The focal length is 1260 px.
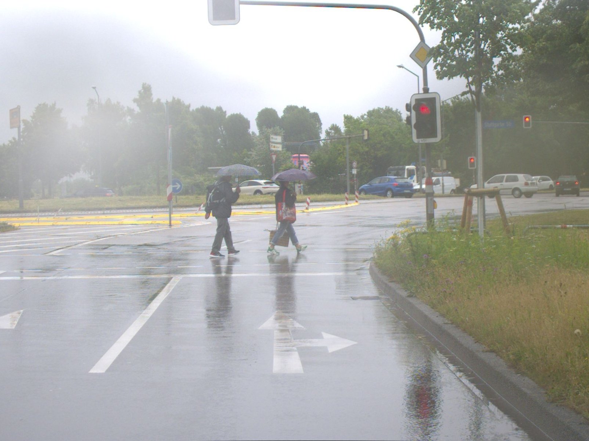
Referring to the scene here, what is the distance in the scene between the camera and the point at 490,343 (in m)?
10.7

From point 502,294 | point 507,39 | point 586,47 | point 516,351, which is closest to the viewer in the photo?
point 516,351

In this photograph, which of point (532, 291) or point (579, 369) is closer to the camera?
point (579, 369)

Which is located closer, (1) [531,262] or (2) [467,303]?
(2) [467,303]

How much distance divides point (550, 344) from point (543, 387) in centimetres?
111

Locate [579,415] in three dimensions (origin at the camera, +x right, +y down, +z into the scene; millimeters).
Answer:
(1715, 1167, 7569)

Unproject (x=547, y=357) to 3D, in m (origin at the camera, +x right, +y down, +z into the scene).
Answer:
(1.81, 0.98, 9.02)

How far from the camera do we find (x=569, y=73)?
108 feet

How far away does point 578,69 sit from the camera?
32.3 meters

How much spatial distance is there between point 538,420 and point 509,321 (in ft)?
11.3

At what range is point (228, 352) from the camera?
79.8ft

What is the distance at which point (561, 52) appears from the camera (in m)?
32.1

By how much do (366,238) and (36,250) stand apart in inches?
1465

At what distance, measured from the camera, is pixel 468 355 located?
421 inches

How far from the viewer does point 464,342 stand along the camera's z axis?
11078 mm

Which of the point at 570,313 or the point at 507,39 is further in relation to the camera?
the point at 507,39

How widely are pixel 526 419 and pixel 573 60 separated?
1024 inches

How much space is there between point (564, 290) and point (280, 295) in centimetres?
1277

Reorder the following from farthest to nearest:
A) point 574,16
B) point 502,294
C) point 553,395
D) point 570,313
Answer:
1. point 574,16
2. point 502,294
3. point 570,313
4. point 553,395

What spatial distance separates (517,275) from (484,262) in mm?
701

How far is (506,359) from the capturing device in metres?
9.89

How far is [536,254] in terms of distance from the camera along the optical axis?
15.8 m

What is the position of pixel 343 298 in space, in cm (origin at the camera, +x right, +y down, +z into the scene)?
(243, 387, 6277)
